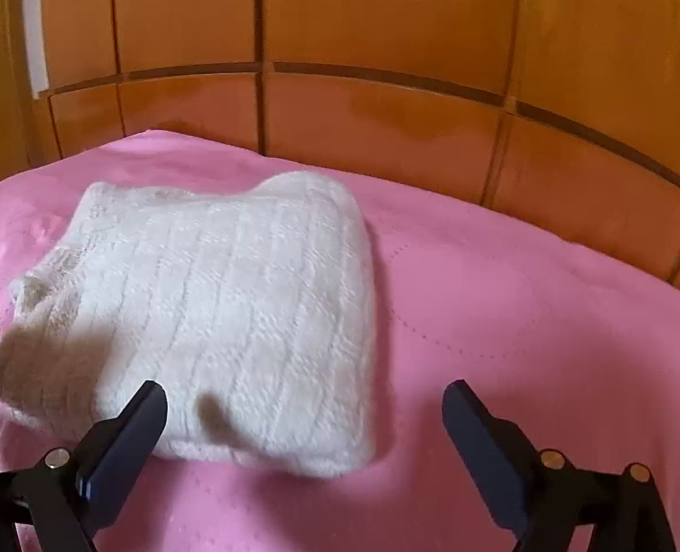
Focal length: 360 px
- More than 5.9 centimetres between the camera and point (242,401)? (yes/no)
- yes
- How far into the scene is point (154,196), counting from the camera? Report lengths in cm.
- 23.0 centimetres
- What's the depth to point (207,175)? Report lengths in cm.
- 46.5 centimetres
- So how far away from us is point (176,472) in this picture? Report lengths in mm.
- 149 millimetres
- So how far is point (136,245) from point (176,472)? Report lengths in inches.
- 5.1 inches
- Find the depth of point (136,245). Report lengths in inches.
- 7.2 inches
